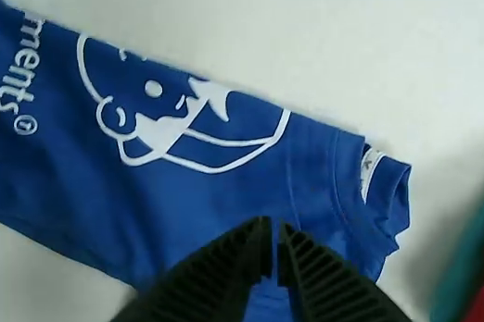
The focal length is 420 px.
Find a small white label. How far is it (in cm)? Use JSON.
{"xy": [372, 157], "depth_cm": 27.0}
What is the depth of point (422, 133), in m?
0.276
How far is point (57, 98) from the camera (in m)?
0.258
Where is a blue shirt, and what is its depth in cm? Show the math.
Pixel: (127, 159)
Endpoints: (128, 283), (208, 82)
Size in the image = √((208 - 128)² + (283 - 82)²) = 216 px
Real size ≈ 13.6 cm
Distance = focal length · real size / size in the image = 420 · 13.6 / 216 = 26.4 cm
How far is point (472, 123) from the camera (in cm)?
27.8
